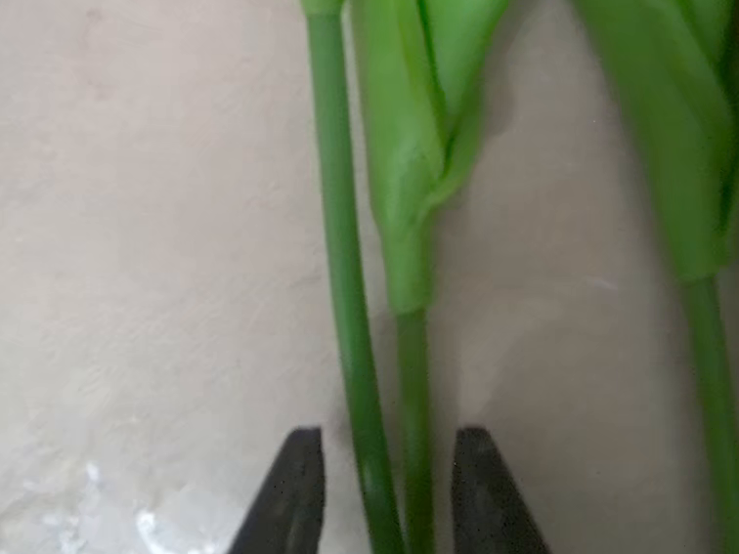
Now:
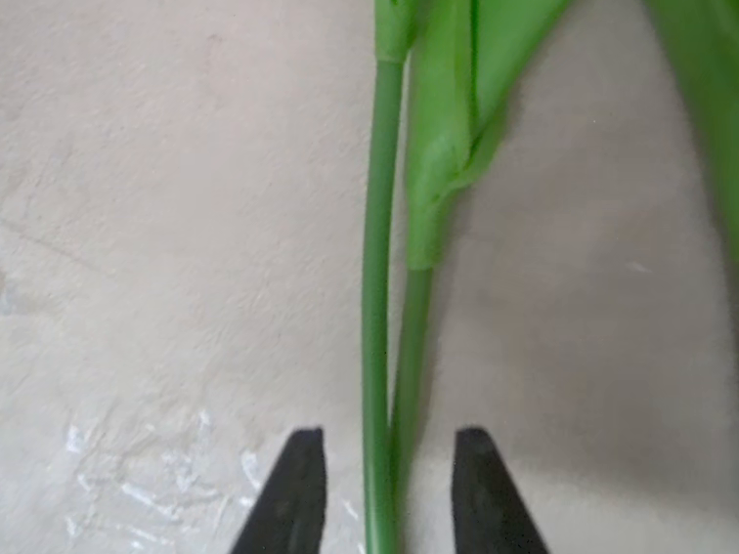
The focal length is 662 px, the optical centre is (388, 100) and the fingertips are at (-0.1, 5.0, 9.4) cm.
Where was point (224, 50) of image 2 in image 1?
[104, 29]
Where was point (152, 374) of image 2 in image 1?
[29, 421]
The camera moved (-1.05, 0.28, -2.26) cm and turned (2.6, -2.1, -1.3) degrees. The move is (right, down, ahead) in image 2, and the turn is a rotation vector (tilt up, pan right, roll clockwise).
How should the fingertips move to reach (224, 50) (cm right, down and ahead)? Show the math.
Match in image 1: (104, 29)
Lens distortion: small
Without the rotation = (104, 29) rotated by (-2.6, 2.1, 1.3) degrees = (135, 54)
Shift in x = 135 − 224 = -89 px
Pixels from centre = 135 − 388 = -253 px
Depth = (focal length × move right − pixels from centre × move ahead) ÷ shift = (662 × (-1.05) − (-253) × (-2.26)) ÷ (-89) = (-695.1 − 571.78) ÷ (-89) = -1266.88 ÷ (-89) = 14.2 cm
Right of the camera = (x − centre x) × depth ÷ focal length = (224 − 388) × 14.2 ÷ 662 = -3.5 cm
Down from the camera = (y − centre y) × depth ÷ focal length = (50 − 100) × 14.2 ÷ 662 = -1.1 cm
Offset = (right, down, depth) − fingertips = (-3.5, -1.1, 14.2) − (-0.1, 5.0, 9.4) = (-3.4, -6.1, 4.8) cm
If I closed now, would that point be between the fingertips? no
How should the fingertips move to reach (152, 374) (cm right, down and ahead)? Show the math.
Match in image 1: (29, 421)
Lens distortion: small
Without the rotation = (29, 421) rotated by (-2.6, 2.1, 1.3) degrees = (45, 444)
Shift in x = 45 − 152 = -107 px
Pixels from centre = 45 − 388 = -343 px
Depth = (focal length × move right − pixels from centre × move ahead) ÷ shift = (662 × (-1.05) − (-343) × (-2.26)) ÷ (-107) = (-695.1 − 775.18) ÷ (-107) = -1470.28 ÷ (-107) = 13.7 cm
Right of the camera ≈ -4.9 cm
Down from the camera ≈ 5.3 cm
Offset = (right, down, depth) − fingertips = (-4.9, 5.3, 13.7) − (-0.1, 5.0, 9.4) = (-4.8, 0.3, 4.3) cm
If I closed now, would that point be between the fingertips? no
